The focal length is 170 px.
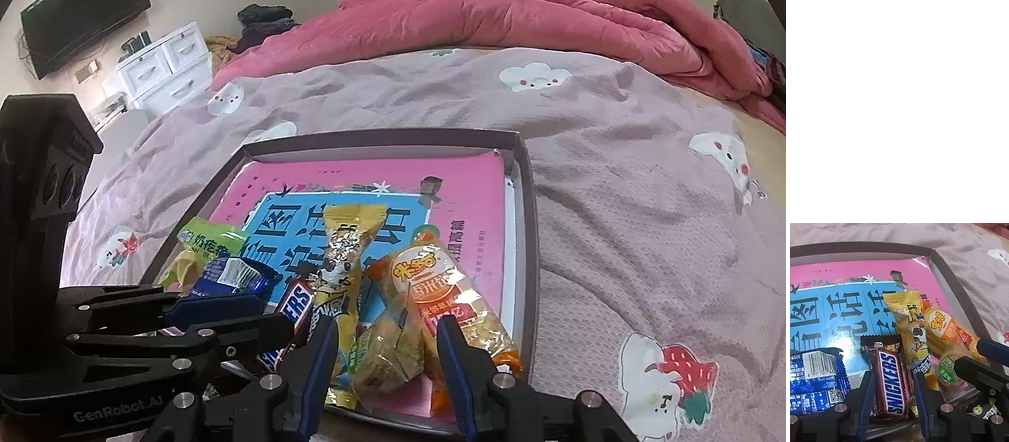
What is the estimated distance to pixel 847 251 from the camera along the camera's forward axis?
21.0 cm

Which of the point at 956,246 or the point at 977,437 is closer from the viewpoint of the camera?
the point at 977,437

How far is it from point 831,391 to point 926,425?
0.07m

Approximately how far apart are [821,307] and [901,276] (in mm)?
124

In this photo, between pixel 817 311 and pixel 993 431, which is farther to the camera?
pixel 817 311

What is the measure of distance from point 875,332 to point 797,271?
139mm

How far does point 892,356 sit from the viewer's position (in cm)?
14.8

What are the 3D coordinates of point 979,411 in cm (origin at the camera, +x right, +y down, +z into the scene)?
(8.9, 8.7, 15.3)

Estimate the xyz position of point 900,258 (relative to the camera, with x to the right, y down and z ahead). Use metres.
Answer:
(0.003, -0.118, 0.249)

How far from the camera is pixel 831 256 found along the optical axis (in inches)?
8.03

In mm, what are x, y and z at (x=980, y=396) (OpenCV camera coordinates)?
(94, 73, 167)

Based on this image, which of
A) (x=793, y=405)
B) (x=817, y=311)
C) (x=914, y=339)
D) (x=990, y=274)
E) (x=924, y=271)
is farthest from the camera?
(x=990, y=274)

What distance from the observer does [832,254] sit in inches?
8.01

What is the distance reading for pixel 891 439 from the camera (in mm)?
127

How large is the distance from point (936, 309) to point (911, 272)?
0.09 metres

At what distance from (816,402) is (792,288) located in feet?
0.47

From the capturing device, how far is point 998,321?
0.26 metres

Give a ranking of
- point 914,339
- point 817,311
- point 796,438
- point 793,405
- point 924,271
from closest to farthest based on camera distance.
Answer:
point 796,438, point 793,405, point 914,339, point 817,311, point 924,271

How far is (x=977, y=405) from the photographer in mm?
159

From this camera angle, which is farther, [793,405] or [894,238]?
[894,238]

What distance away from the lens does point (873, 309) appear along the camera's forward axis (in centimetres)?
19.0

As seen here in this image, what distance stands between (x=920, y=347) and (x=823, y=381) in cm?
8.2

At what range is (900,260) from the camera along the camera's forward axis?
249mm
